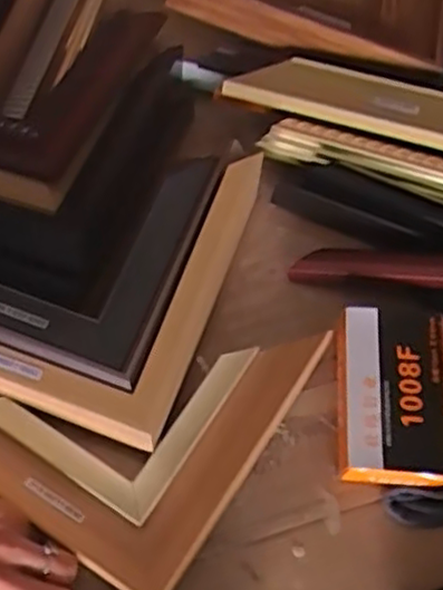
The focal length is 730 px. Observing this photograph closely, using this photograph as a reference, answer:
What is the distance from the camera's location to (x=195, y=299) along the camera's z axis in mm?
456

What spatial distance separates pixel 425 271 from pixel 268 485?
17.1cm

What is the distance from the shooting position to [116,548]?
0.413 metres

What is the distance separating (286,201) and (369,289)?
0.085m

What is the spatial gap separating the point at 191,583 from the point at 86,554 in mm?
65

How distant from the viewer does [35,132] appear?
457 mm

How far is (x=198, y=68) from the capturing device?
0.553 metres

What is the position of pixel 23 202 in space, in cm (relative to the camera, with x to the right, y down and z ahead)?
(-12.1, -5.7, 43.9)

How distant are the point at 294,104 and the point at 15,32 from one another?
200 mm

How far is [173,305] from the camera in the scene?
0.436 meters

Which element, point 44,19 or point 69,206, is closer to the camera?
point 69,206

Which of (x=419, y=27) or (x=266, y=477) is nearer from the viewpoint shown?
(x=266, y=477)

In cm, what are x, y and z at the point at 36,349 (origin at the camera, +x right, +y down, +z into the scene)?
(-10.9, 3.2, 42.1)

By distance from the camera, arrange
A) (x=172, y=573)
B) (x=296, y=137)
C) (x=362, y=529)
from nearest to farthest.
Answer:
(x=172, y=573)
(x=362, y=529)
(x=296, y=137)

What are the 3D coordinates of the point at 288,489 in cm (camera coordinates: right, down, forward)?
(4.0, 11.9, 45.4)

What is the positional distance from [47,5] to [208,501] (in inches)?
14.61

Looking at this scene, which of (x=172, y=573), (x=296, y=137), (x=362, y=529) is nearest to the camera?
(x=172, y=573)

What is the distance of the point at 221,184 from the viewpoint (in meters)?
0.472

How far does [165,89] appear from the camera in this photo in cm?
52.7

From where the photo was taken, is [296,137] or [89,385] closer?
[89,385]

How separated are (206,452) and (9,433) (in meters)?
0.122

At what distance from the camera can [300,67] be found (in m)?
0.521

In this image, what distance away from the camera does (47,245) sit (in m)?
0.439
